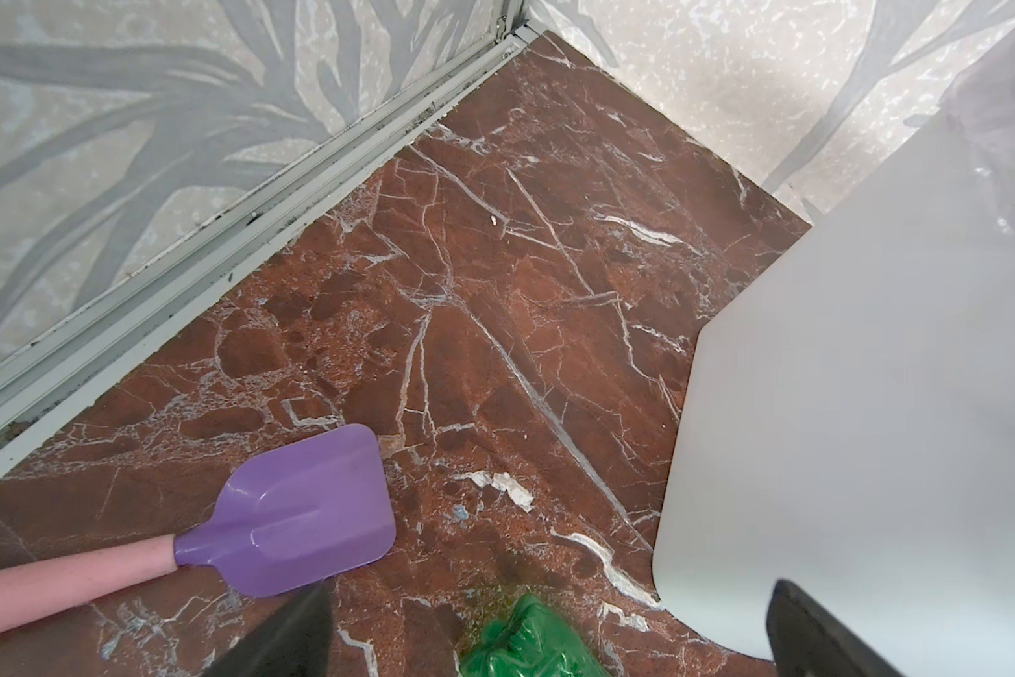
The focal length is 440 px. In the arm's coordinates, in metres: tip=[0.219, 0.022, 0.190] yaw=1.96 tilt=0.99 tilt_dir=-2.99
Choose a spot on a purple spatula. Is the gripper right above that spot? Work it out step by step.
Purple spatula: at (304, 513)
Going straight down, the gripper lands at: (432, 608)
Offset right in the image ≈ -0.076 m
Offset up in the image ≈ 0.045 m
Image right, in the arm's axes = (cos(yaw), sin(yaw)) = (cos(1.96), sin(1.96)) = (-0.379, 0.925)
Image up, in the arm's axes = (-sin(yaw), cos(yaw)) = (-0.925, -0.379)
Move = offset right × image right + offset up × image up = -0.076 × (-0.379, 0.925) + 0.045 × (-0.925, -0.379) = (-0.013, -0.087) m
Target = tip + move = (0.219, 0.022) + (-0.013, -0.087) = (0.206, -0.065) m
Length of the move = √((-0.013)² + (-0.087)²) = 0.088 m
Lined up (within 0.02 m)? 0.088 ≥ 0.02, so no
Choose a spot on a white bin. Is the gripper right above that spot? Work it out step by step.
White bin: at (872, 413)
Going straight down, the gripper lands at: (432, 608)
Offset right in the image ≈ 0.153 m
Offset up in the image ≈ 0.067 m
Image right, in the arm's axes = (cos(yaw), sin(yaw)) = (cos(1.96), sin(1.96)) = (-0.379, 0.925)
Image up, in the arm's axes = (-sin(yaw), cos(yaw)) = (-0.925, -0.379)
Move = offset right × image right + offset up × image up = 0.153 × (-0.379, 0.925) + 0.067 × (-0.925, -0.379) = (-0.120, 0.116) m
Target = tip + move = (0.219, 0.022) + (-0.120, 0.116) = (0.099, 0.138) m
Length of the move = √((-0.120)² + 0.116²) = 0.167 m
Lined up (within 0.02 m)? 0.167 ≥ 0.02, so no
